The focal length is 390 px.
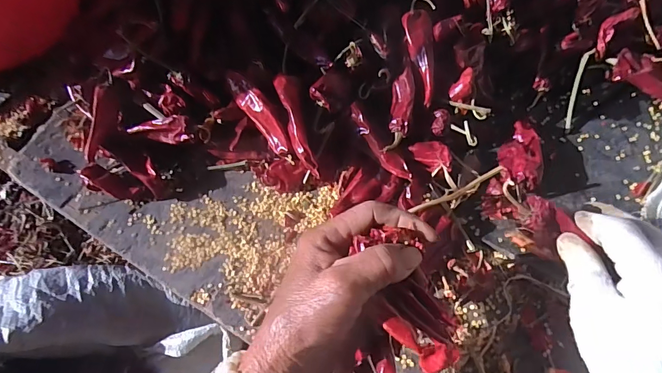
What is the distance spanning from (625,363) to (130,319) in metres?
0.516

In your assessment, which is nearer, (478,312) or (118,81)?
(478,312)

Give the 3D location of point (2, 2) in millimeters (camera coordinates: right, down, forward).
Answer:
(-366, -205, 432)

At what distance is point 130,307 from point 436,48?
48.4cm

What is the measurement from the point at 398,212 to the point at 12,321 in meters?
0.476

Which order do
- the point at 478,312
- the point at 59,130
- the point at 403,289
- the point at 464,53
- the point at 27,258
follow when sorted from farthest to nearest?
the point at 27,258
the point at 59,130
the point at 464,53
the point at 478,312
the point at 403,289

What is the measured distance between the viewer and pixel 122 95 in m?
0.409

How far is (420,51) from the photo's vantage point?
0.378 m

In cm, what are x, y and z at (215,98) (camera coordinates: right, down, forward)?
(-11.8, -9.0, 39.9)

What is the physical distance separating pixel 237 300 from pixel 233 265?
3.3cm

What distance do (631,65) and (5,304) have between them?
75.4 cm

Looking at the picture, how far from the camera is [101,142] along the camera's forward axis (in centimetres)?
39.0

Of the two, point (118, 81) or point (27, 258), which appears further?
point (27, 258)

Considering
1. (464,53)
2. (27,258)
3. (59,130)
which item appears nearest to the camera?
(464,53)

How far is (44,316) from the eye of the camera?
0.461 meters

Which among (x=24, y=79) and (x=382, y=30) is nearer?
(x=382, y=30)

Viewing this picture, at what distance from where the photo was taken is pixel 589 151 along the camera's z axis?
15.93 inches

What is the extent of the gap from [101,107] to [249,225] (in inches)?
7.62

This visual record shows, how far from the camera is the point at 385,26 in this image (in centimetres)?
39.5

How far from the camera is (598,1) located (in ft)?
1.305

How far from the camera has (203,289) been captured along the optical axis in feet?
1.152

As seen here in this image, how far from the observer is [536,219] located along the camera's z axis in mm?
282

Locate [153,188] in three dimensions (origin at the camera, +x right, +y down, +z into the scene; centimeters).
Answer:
(-17.6, 0.2, 38.5)
